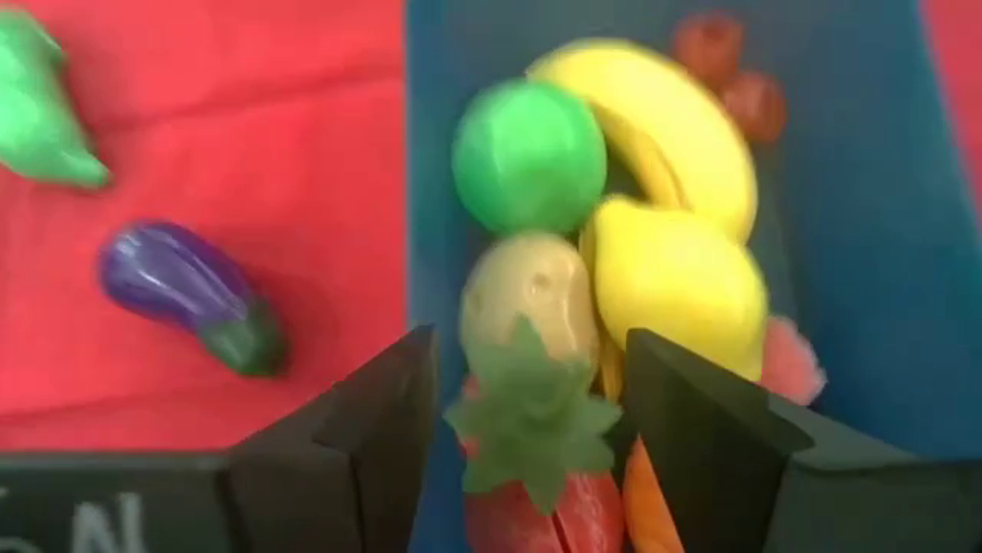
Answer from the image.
The arm brings its fingertips to the green leafy cap at (x=536, y=460) by translating the gripper 0 mm to the left, 23 mm down and 6 mm back.
The arm brings its fingertips to the yellow lemon at (x=674, y=277) by translating the gripper 39 mm to the right, 8 mm up and 28 mm forward.
The arm brings its fingertips to the yellow banana at (x=674, y=125) by translating the gripper 46 mm to the right, 45 mm up and 63 mm forward.
The camera's distance to the green ball at (x=528, y=157) comes out to 144 mm.
